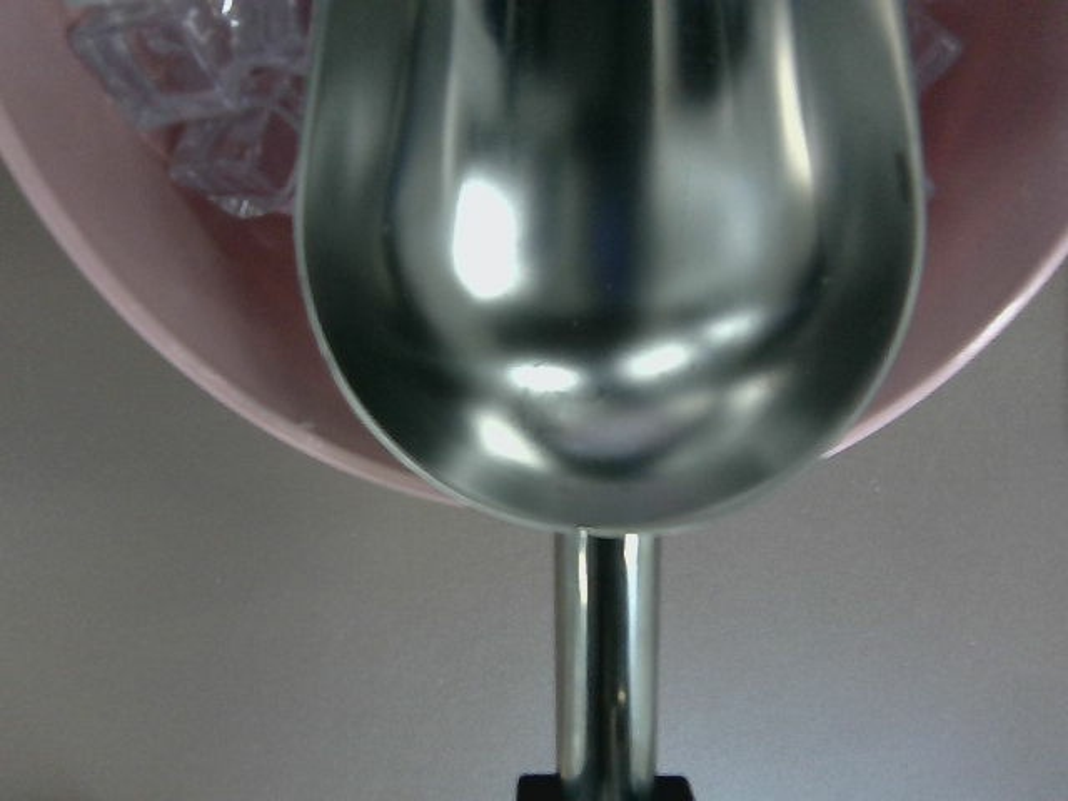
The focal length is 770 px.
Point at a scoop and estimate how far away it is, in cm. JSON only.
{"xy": [609, 232], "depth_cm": 10.5}
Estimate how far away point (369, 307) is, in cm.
11.4
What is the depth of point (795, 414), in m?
0.116
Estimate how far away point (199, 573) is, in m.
0.236
